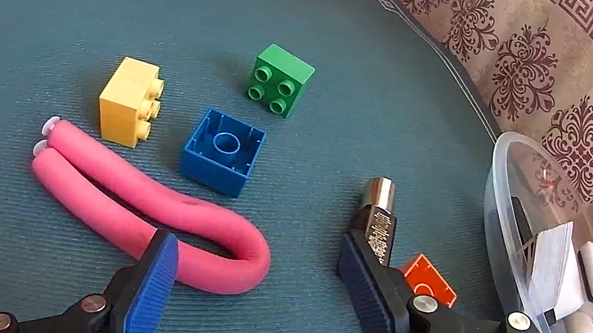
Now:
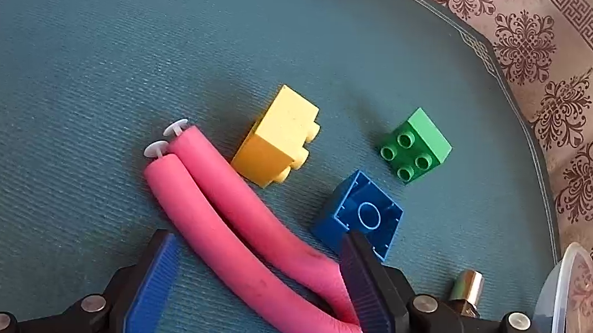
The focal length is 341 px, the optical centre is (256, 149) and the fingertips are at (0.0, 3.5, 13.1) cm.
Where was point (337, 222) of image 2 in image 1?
[194, 155]
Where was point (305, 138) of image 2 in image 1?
[146, 91]
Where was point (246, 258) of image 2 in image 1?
[126, 218]
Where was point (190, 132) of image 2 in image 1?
[61, 124]
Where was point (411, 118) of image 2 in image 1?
[262, 53]
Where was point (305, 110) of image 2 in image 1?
[145, 70]
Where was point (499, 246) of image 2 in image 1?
[412, 152]
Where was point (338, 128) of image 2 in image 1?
[209, 86]
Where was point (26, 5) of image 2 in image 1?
out of view
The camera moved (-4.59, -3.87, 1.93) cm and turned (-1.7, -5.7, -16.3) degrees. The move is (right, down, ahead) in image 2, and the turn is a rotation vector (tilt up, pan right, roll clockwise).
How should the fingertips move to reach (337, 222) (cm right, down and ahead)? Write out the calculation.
Same point in image 1: (194, 155)
Lens distortion: small
Without the rotation = (194, 155) rotated by (1.7, 5.7, 16.3) degrees = (230, 132)
Disparity in x = 230 - 337 = -107 px
Pixels from centre = 230 - 256 = -26 px
Depth = (focal length * move right - pixels from centre * move ahead) / disparity = (341 * (-4.59) - (-26) * 1.93) / (-107) = (-1565.19 - (-50.18)) / (-107) = -1515.01 / (-107) = 14.2 cm
Right of the camera ≈ 3.5 cm
Down from the camera ≈ 3.2 cm
Offset = (right, down, depth) - fingertips = (3.5, 3.2, 14.2) - (0.0, 3.5, 13.1) = (3.5, -0.3, 1.1) cm
Between the fingers? maybe
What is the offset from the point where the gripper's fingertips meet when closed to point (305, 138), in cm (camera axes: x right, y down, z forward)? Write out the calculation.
Same point in image 1: (146, 91)
Lens distortion: small
Without the rotation = (146, 91) rotated by (1.7, 5.7, 16.3) degrees = (203, 59)
Disparity in x = 203 - 305 = -102 px
Pixels from centre = 203 - 256 = -53 px
Depth = (focal length * move right - pixels from centre * move ahead) / disparity = (341 * (-4.59) - (-53) * 1.93) / (-102) = (-1565.19 - (-102.29)) / (-102) = -1462.9 / (-102) = 14.3 cm
Right of the camera = (x - centre x) * depth / focal length = (305 - 256) * 14.3 / 341 = 2.1 cm
Down from the camera = (y - centre y) * depth / focal length = (138 - 149) * 14.3 / 341 = -0.5 cm
Offset = (right, down, depth) - fingertips = (2.1, -0.5, 14.3) - (0.0, 3.5, 13.1) = (2.1, -4.0, 1.2) cm
Between the fingers? no
